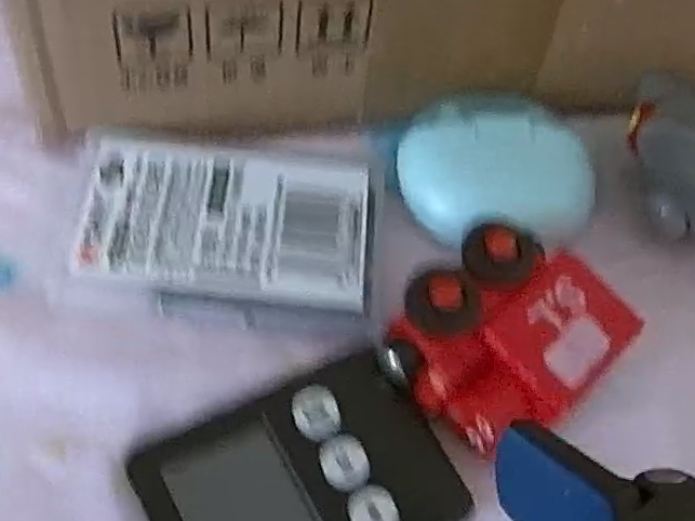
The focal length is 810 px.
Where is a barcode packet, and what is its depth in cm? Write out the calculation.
Pixel: (173, 219)
Edges: (82, 211), (370, 238)
Size in the image = √((370 - 82)² + (238 - 211)²) = 289 px
True size ≈ 7.7 cm
Depth = focal length · true size / size in the image = 810 · 7.7 / 289 = 21.6 cm
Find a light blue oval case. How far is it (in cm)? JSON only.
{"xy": [472, 161], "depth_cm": 21.2}
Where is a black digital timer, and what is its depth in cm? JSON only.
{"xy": [293, 493], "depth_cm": 17.4}
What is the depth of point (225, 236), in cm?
21.0
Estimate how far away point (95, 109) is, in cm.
22.3
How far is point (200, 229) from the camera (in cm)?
21.1
